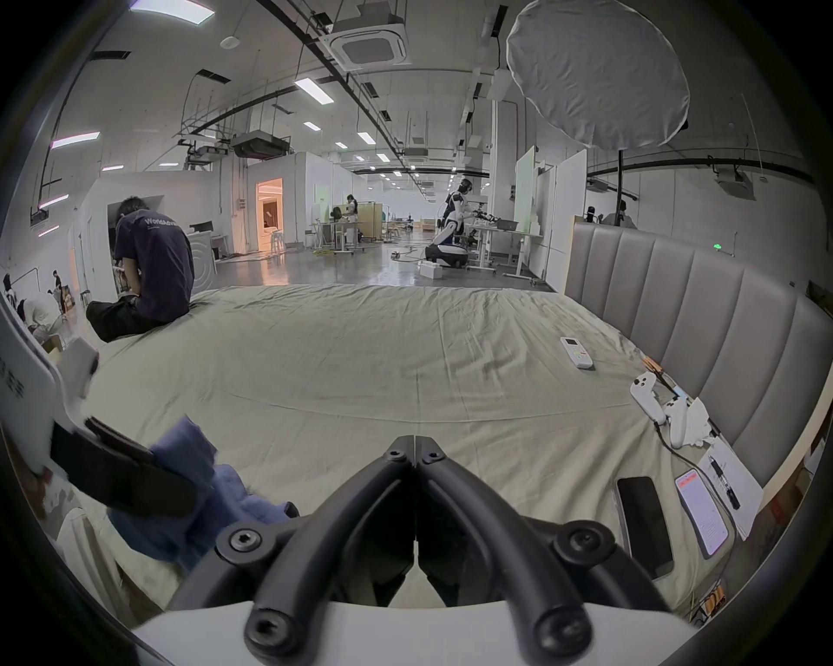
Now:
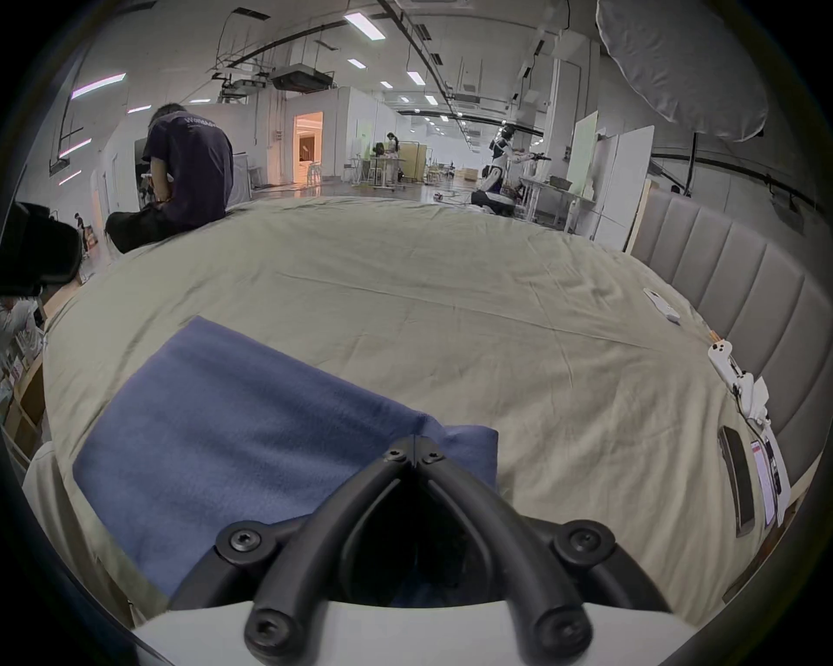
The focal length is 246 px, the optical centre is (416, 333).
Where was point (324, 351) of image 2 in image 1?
[250, 457]
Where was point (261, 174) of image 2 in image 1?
[227, 242]
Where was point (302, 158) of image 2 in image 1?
[266, 223]
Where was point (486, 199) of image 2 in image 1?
[438, 252]
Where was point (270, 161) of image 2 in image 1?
[235, 230]
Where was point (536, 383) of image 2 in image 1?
hidden
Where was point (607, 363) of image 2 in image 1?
[463, 447]
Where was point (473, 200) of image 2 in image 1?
[427, 256]
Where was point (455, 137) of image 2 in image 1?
[411, 189]
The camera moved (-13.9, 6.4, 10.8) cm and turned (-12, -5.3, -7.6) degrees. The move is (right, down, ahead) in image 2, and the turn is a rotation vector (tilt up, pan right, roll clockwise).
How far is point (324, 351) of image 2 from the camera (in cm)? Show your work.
In image 1: (250, 457)
Lens distortion: too large to triangulate
Estimated depth ≈ 19.6 cm
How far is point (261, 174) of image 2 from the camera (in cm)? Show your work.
In image 1: (227, 242)
Lens distortion: too large to triangulate
Estimated depth ≈ 503.2 cm
